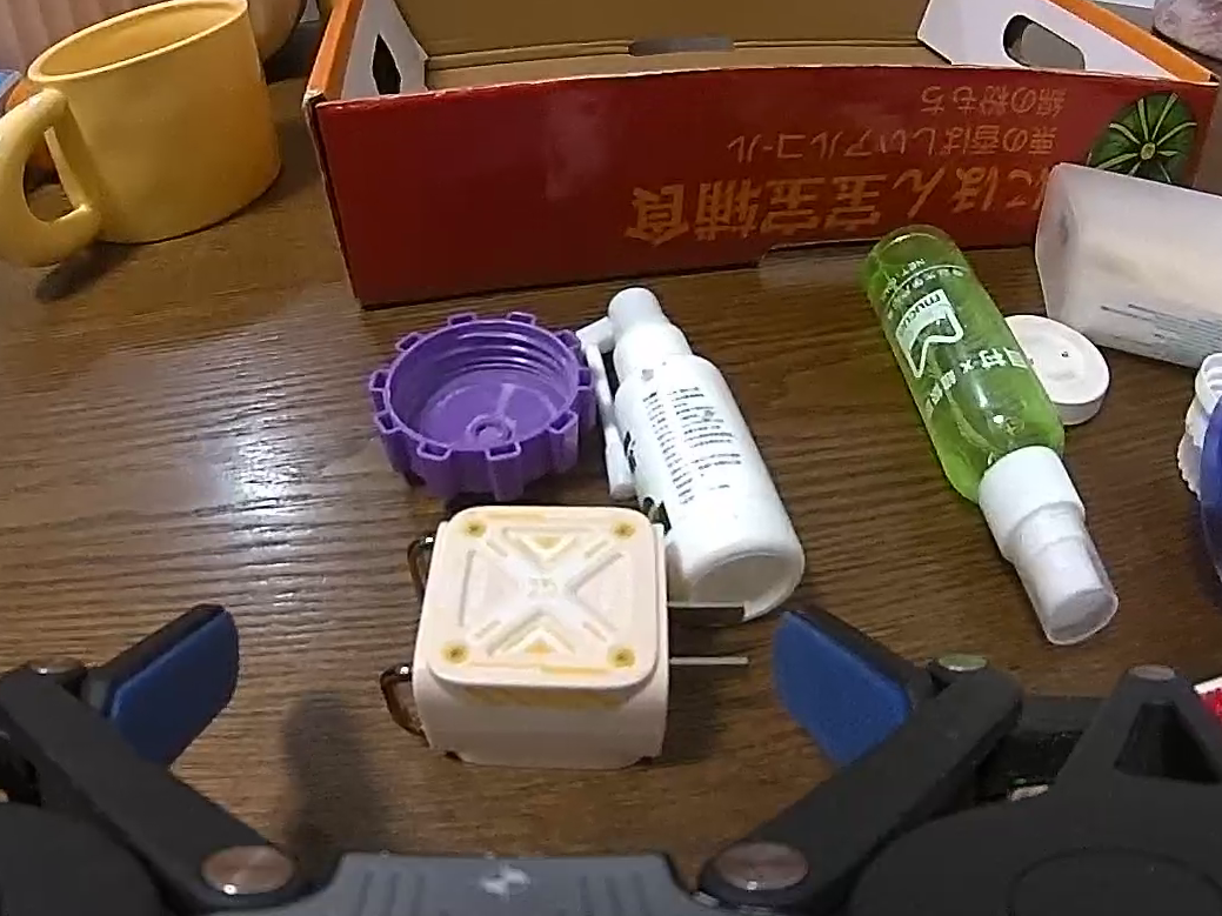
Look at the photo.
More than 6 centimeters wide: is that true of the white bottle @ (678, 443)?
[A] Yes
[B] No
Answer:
[B] No
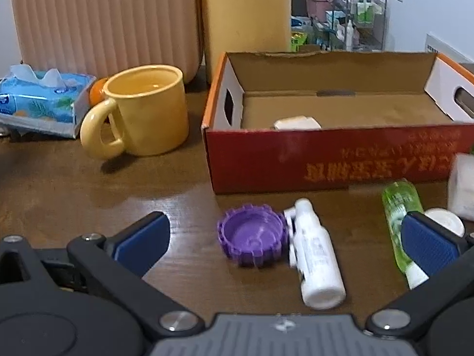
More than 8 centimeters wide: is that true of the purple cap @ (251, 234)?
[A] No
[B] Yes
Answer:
[A] No
